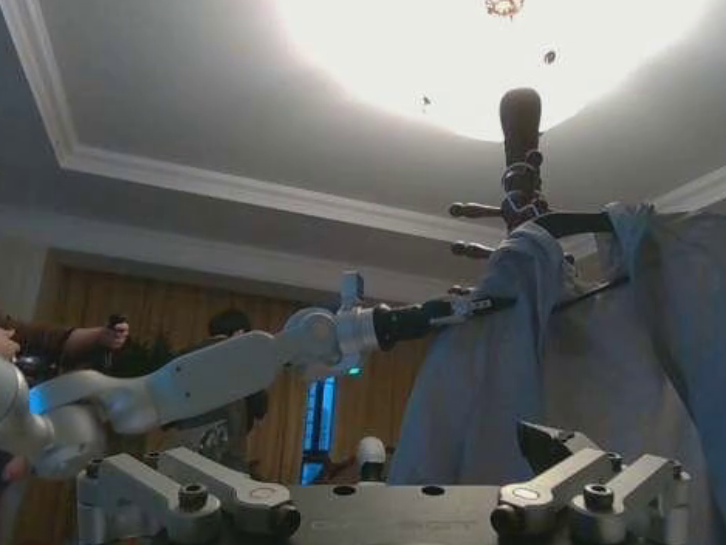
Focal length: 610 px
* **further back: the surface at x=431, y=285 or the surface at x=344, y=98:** the surface at x=431, y=285
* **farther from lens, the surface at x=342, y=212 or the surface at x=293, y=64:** the surface at x=342, y=212
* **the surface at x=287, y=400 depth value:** 5.07 m
